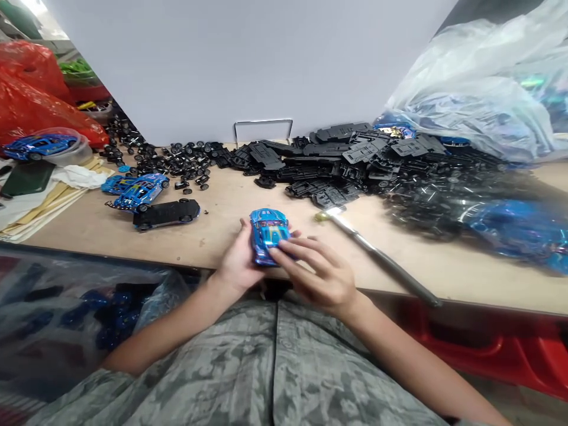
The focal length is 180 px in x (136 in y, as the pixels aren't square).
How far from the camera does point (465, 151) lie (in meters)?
0.562

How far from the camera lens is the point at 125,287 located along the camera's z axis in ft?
2.706

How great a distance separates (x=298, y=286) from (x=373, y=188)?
34.6 cm

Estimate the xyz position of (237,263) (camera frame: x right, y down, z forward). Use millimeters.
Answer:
(-67, 95, 252)

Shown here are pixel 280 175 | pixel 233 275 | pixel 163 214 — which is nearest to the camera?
pixel 233 275

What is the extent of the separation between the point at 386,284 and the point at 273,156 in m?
0.412

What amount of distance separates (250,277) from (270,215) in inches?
5.05

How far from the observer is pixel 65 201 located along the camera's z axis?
0.325 metres

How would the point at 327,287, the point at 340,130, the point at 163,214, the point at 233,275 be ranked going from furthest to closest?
the point at 340,130 > the point at 163,214 > the point at 233,275 > the point at 327,287

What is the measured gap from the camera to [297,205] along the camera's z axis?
415mm

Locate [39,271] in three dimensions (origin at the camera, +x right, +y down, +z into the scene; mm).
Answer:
(-1315, 424, 766)

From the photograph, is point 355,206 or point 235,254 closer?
point 235,254

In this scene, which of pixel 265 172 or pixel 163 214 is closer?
pixel 163 214

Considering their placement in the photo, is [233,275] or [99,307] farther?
[99,307]

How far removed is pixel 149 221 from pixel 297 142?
0.464 m

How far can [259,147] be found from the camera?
467 millimetres

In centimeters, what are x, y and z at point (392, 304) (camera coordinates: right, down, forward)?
(52.8, 60.8, 104.9)

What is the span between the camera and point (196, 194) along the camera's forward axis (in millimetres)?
396

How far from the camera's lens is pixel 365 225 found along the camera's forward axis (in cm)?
41.6

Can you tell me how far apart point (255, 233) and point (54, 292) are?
1418mm

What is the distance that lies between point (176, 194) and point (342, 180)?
382 millimetres

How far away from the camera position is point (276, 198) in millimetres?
418

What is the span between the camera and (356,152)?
0.450 metres
